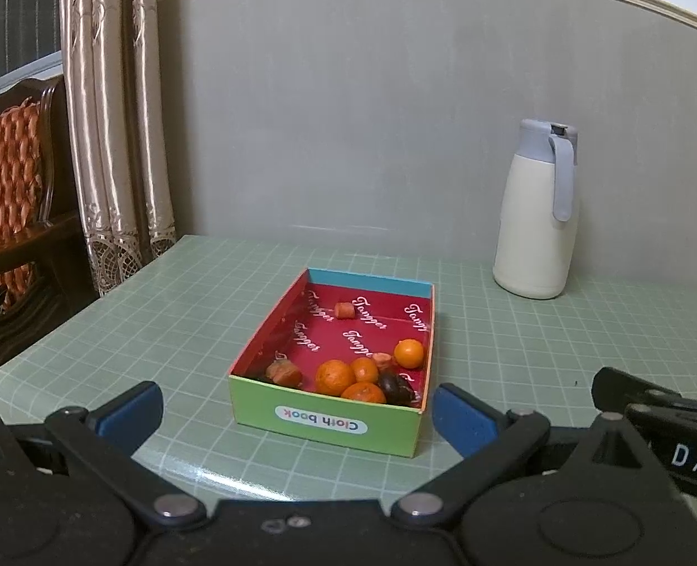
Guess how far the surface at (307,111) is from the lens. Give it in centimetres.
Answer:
71.7
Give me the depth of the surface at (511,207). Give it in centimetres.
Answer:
58.6
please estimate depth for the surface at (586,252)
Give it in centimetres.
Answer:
70.0
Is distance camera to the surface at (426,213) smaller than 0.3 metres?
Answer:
No.
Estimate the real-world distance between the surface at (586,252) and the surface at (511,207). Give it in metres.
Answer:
0.245
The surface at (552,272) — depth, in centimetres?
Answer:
58.3
